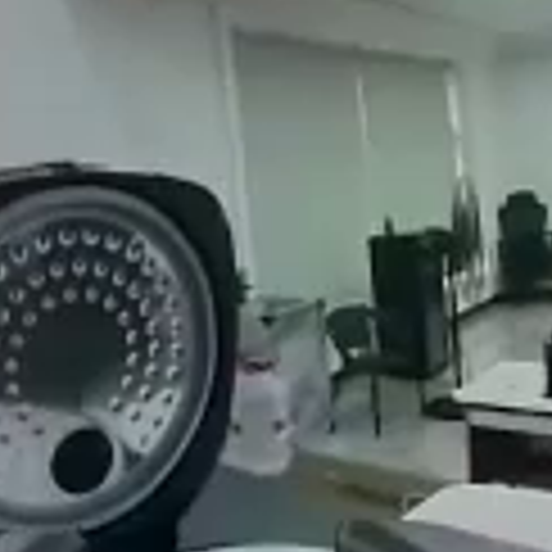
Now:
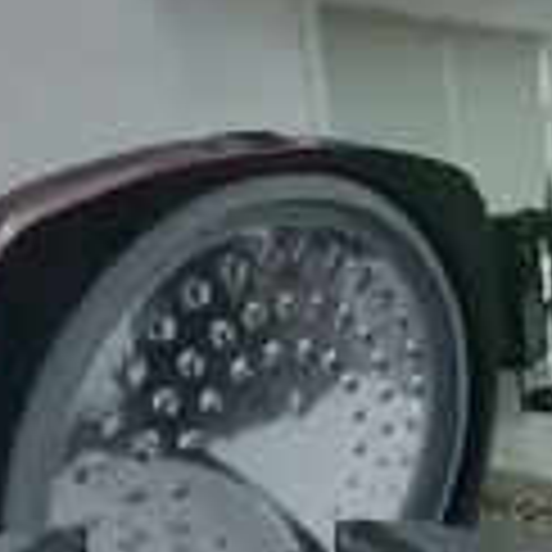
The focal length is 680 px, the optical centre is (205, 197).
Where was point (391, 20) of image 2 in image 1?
[304, 46]
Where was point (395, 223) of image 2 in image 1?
[157, 217]
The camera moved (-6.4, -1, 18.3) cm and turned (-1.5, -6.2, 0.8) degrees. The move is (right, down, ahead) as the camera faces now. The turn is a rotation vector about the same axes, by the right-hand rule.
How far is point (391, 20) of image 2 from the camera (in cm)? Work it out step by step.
In image 1: (304, 46)
Lens distortion: too large to triangulate
Depth by eye ≈ 460.1 cm
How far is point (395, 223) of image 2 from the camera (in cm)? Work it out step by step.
In image 1: (157, 217)
Lens distortion: small
Without the rotation = (157, 217) rotated by (1.5, 6.2, -0.8) degrees = (231, 199)
Parallax in x = 231 - 395 = -164 px
Pixels from centre = 231 - 205 = 26 px
Depth = (focal length · move right - pixels from centre · move ahead) / parallax = (680 · (-6.4) - 26 · 18.3) / (-164) = (-4352 - 475.8) / (-164) = -4827.8 / (-164) = 29.4 cm
